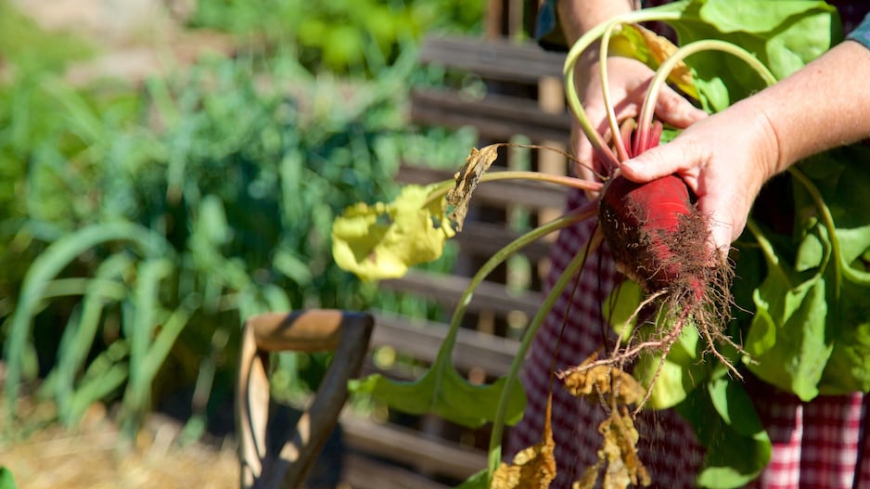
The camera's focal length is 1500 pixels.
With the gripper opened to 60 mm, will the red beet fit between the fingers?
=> no
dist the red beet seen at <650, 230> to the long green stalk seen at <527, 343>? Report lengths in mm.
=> roughly 173 mm
